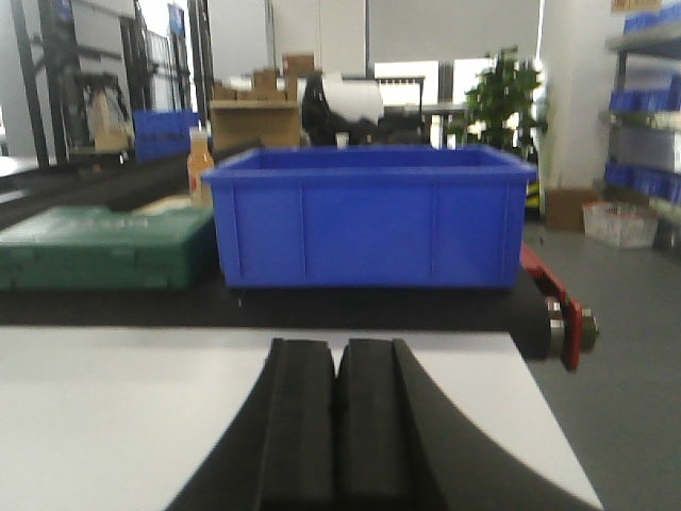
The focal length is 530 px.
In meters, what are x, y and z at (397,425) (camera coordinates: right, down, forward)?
(0.010, 0.032, 0.090)

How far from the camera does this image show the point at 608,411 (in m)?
1.847

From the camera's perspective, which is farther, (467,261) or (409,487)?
(467,261)

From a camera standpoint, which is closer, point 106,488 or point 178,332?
point 106,488

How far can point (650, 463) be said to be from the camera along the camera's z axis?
1575mm

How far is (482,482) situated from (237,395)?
55.9 cm

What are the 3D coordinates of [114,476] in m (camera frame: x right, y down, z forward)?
(-0.199, 0.211, 0.466)

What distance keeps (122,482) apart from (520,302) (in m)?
0.547

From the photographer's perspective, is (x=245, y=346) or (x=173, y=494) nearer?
(x=173, y=494)

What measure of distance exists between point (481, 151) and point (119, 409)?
30.49 inches

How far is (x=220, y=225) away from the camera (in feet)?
2.568

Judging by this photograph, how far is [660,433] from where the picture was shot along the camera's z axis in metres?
1.713

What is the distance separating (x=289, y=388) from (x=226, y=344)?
64.9 cm

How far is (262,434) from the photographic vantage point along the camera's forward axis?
0.277 feet

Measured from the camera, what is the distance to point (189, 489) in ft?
0.241

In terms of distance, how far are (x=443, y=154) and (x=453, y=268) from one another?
35.2 centimetres

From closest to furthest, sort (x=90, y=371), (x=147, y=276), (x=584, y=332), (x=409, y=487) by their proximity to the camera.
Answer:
(x=409, y=487) → (x=90, y=371) → (x=584, y=332) → (x=147, y=276)

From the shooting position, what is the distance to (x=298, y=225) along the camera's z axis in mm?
770

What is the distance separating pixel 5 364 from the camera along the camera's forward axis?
677 mm

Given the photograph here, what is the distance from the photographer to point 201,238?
87.7 centimetres

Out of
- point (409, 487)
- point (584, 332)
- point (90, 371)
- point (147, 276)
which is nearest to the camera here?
point (409, 487)

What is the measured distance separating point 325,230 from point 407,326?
0.181 metres

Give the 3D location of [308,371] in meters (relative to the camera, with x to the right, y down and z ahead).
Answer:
(-0.006, 0.026, 0.103)
